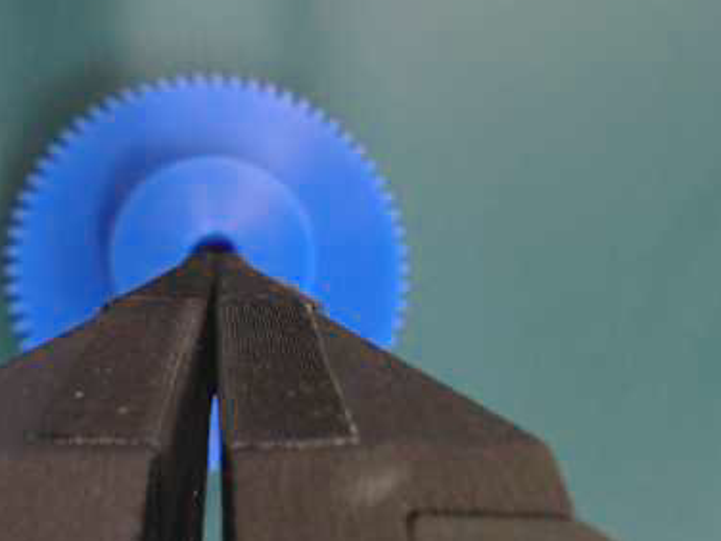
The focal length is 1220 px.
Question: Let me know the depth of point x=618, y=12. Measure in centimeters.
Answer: 35.8 centimeters.

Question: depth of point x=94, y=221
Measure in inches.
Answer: 11.3 inches.

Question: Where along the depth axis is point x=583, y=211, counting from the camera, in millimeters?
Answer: 336 millimeters.

